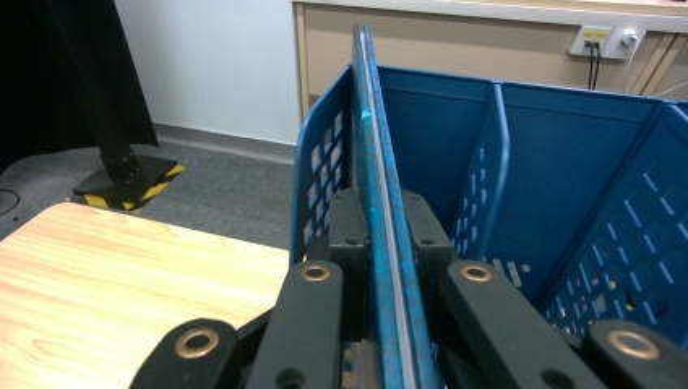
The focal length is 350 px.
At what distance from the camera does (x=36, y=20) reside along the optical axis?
3.668 ft

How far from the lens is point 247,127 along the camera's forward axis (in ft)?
5.302

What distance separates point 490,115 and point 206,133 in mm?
1690

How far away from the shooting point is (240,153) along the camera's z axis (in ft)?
5.523

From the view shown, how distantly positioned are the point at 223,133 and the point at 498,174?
167.7cm

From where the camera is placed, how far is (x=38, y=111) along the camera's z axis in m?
1.297

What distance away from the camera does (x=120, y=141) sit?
55.51 inches

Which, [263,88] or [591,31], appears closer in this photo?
[591,31]

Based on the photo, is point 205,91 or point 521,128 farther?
point 205,91

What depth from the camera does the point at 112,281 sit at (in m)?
0.411

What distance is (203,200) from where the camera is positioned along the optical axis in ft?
4.670

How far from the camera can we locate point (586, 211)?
223 millimetres

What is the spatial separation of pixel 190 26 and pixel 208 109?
35.8 centimetres

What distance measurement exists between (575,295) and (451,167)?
114 mm

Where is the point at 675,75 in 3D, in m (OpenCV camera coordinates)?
(1.047, -0.375, 1.103)

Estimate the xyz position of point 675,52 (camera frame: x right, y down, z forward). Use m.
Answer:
(1.008, -0.429, 1.062)

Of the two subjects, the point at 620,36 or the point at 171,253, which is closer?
the point at 171,253
